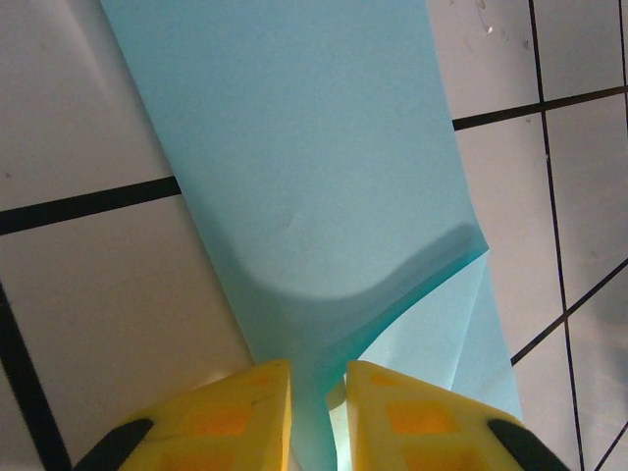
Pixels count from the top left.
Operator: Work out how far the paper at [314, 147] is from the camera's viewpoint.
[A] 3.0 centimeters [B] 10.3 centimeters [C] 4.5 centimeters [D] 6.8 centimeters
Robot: [B]
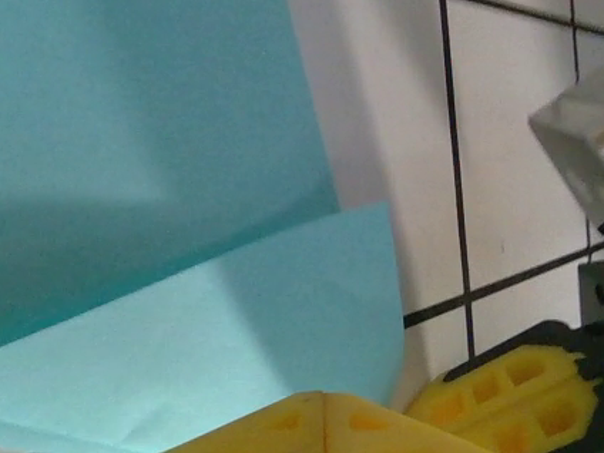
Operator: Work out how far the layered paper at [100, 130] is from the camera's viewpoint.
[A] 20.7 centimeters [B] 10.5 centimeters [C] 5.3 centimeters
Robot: [B]
